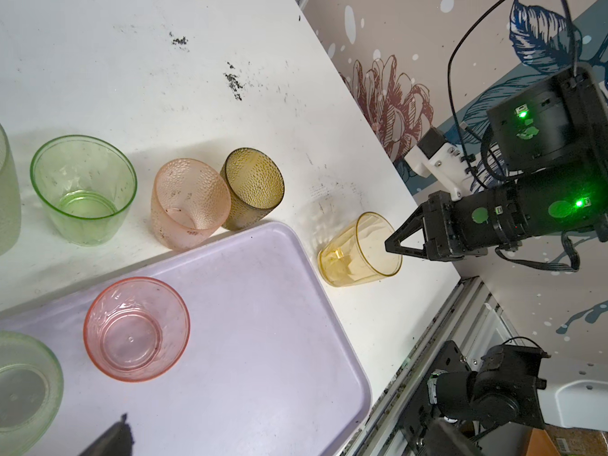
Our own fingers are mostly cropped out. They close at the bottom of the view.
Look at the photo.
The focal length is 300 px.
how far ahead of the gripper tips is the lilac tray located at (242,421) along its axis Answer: 15.5 cm
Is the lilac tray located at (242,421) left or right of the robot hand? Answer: Left
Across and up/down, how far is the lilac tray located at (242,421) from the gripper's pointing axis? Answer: Left by 3.6 cm; down by 19.7 cm
